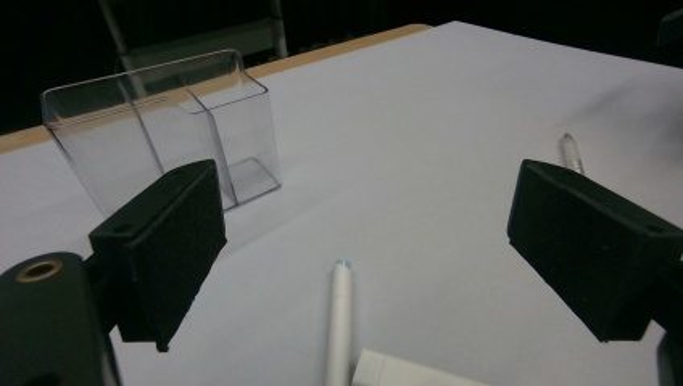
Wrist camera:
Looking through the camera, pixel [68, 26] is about 58.2 inches away.
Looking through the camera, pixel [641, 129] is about 14.1 inches away.
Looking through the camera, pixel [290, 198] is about 11.4 inches away.
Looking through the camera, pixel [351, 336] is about 7.7 inches away.
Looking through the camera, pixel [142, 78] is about 9.7 inches away.
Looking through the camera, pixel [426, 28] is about 28.9 inches away.
